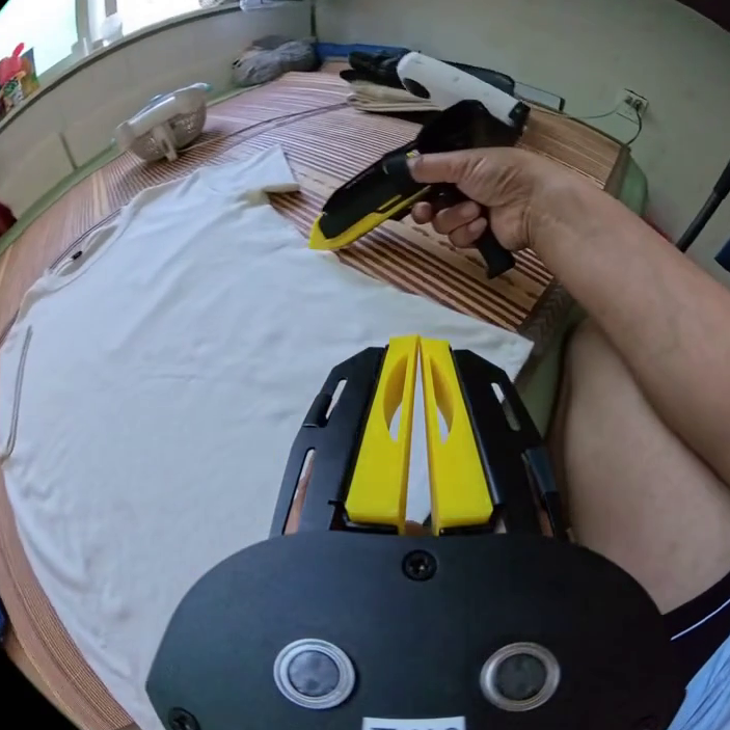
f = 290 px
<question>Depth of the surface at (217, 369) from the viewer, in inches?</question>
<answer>around 15.5in</answer>
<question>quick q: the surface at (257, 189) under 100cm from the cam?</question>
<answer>yes</answer>
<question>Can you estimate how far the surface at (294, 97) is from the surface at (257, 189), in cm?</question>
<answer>around 102.5cm</answer>
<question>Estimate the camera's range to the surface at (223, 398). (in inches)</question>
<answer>around 14.8in</answer>
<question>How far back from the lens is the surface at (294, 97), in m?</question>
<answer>around 1.033m</answer>
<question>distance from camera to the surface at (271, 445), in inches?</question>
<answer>around 13.8in</answer>
